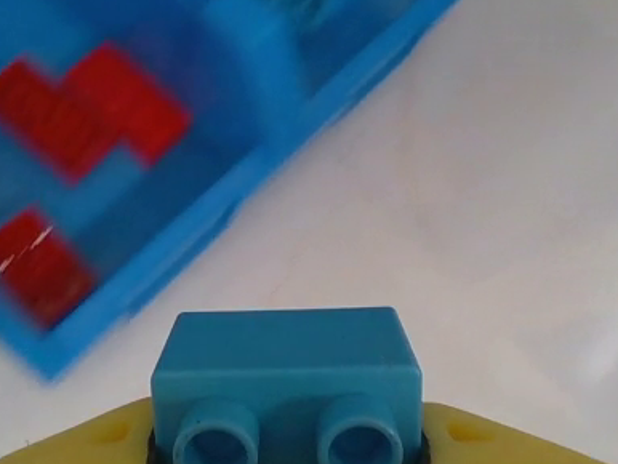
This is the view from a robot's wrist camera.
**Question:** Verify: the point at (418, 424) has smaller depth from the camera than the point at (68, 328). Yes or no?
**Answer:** Yes.

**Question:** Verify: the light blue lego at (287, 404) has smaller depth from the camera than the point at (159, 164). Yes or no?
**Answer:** Yes.

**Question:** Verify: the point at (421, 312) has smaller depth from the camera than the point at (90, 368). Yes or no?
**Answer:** No.

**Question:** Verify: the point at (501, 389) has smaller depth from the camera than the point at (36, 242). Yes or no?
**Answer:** No.

